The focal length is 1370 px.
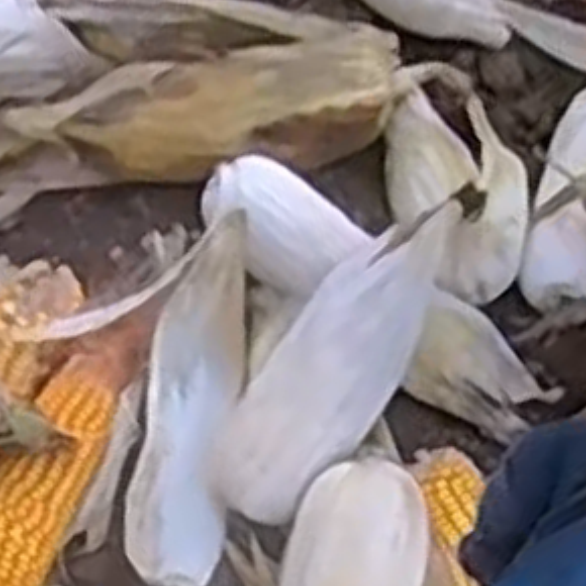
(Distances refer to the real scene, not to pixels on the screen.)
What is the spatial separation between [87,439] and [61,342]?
0.06 metres

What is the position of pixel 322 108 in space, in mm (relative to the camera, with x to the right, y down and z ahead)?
(16, -104, 803)

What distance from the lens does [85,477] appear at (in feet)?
2.36

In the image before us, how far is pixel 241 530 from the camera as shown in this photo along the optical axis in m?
0.73

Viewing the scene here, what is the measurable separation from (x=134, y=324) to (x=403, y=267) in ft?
0.49

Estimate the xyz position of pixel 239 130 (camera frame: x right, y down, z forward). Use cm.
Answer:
(-3.1, -9.1, 78.8)

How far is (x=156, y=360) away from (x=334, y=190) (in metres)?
0.16

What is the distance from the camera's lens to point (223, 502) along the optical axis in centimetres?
72.4

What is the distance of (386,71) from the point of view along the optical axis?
0.82m

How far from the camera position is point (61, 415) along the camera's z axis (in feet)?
2.40

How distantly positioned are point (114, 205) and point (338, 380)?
0.19 meters

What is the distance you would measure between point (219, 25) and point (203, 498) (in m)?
0.27

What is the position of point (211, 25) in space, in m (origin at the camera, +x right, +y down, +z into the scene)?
(-0.048, -0.153, 0.813)

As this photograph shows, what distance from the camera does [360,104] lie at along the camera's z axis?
2.676ft

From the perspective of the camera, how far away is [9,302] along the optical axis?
2.463 ft

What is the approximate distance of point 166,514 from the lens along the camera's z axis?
0.73 metres

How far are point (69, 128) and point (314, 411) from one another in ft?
0.68

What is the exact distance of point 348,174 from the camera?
84.6 cm
